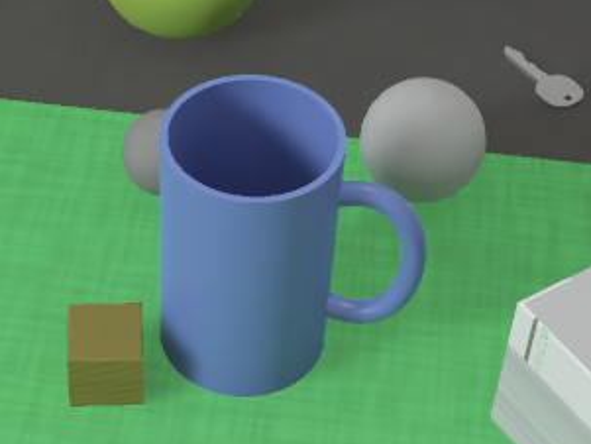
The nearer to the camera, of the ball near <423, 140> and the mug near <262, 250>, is the mug.
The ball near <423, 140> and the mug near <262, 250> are fourteen centimetres apart.
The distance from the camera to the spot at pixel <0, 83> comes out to eighty-three centimetres.
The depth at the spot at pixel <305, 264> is sixty-six centimetres.
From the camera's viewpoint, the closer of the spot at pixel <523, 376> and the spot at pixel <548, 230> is the spot at pixel <523, 376>.
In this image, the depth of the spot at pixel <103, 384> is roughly sixty-eight centimetres.
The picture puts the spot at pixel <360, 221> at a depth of seventy-eight centimetres.
